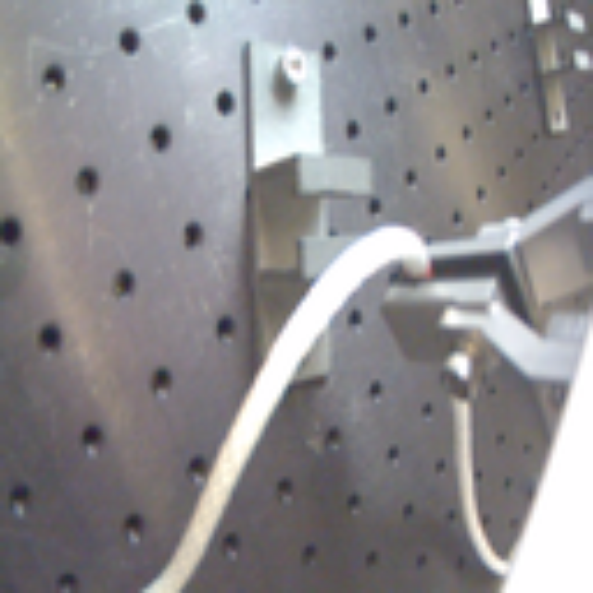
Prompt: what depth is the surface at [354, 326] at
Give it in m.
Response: Around 0.187 meters

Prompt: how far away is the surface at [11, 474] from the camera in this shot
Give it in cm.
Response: Around 11.2 centimeters

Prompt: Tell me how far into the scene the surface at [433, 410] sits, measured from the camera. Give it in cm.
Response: Around 21.3 centimeters

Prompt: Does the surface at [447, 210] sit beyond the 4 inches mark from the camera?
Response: Yes

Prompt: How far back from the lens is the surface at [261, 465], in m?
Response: Around 0.159 meters

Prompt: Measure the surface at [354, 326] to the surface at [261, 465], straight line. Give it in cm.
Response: Around 5.5 centimeters

